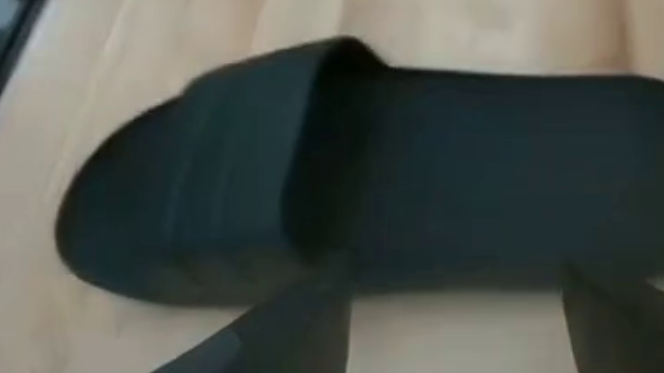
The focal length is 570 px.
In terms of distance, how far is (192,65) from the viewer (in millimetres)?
306

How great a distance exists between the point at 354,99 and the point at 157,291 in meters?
0.104

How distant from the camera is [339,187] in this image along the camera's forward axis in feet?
0.679

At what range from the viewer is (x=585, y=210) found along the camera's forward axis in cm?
18.1

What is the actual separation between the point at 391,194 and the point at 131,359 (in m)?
0.128

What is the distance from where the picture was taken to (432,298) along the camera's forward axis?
0.212 metres

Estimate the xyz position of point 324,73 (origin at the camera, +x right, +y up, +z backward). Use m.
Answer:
(-0.002, 0.039, -0.198)

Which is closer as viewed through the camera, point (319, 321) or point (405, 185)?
point (319, 321)

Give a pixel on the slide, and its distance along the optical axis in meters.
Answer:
[379, 204], 0.204 meters

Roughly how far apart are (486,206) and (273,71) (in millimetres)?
87

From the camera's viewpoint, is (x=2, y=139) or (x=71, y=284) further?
(x=2, y=139)

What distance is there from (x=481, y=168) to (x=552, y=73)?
6.9 centimetres

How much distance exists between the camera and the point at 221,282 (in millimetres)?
204

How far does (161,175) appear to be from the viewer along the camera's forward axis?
206 millimetres

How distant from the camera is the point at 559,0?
0.250 meters

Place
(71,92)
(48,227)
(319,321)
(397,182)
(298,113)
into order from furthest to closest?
(71,92) → (48,227) → (397,182) → (298,113) → (319,321)

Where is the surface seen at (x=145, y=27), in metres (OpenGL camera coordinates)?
(-0.103, 0.089, -0.331)

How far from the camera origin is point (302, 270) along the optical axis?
185mm
